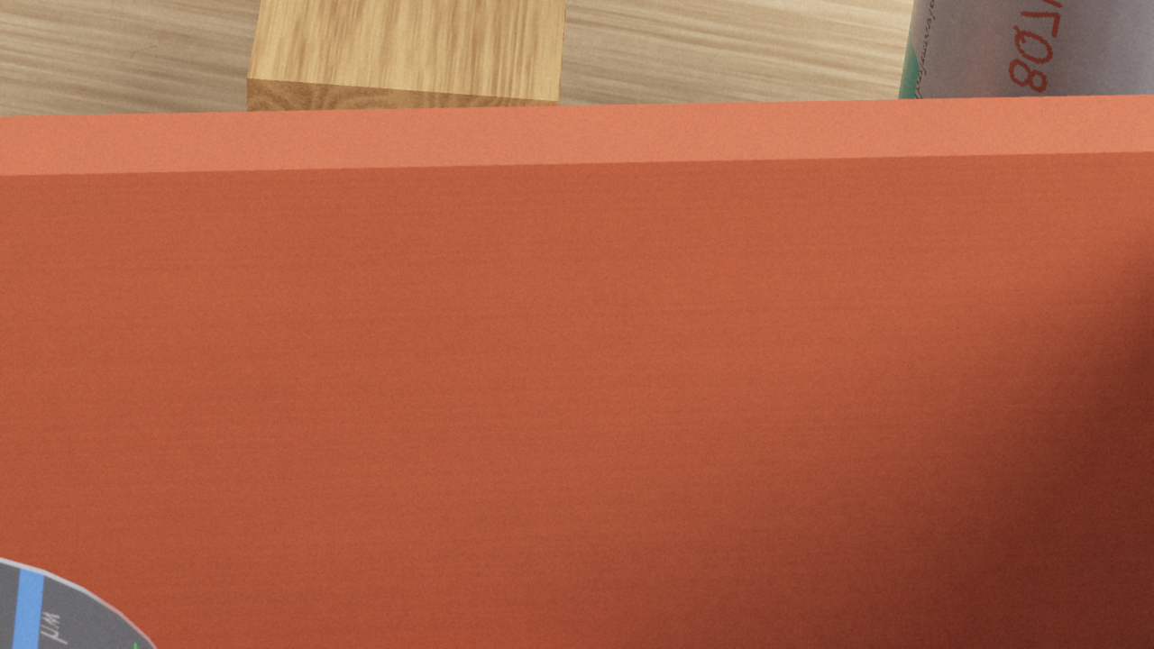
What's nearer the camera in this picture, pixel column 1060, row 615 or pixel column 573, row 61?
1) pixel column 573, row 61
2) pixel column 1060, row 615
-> 2)
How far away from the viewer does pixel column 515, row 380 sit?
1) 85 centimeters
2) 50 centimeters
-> 2)
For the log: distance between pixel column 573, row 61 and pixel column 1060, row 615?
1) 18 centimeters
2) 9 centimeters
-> 1)
